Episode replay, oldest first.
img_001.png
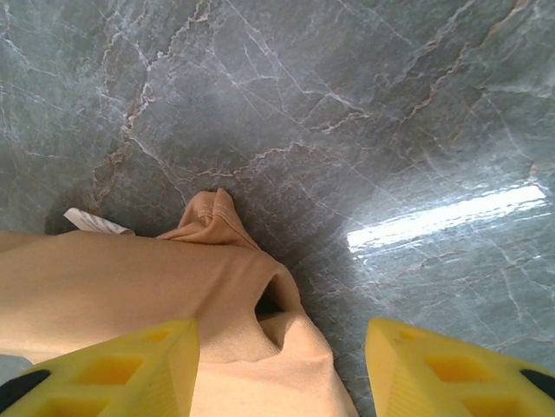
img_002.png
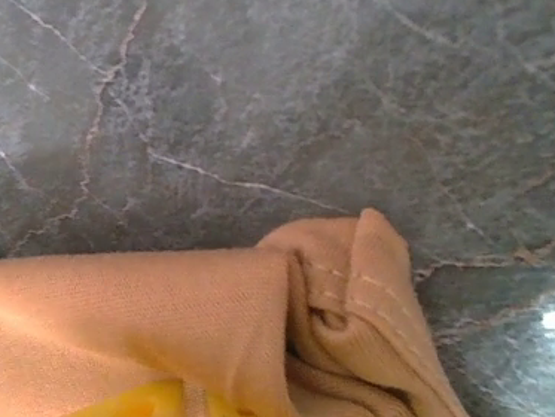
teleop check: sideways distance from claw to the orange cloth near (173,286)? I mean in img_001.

1.6 in left

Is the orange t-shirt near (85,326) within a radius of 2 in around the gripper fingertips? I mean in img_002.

yep

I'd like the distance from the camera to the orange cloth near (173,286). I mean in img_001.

5.0 in

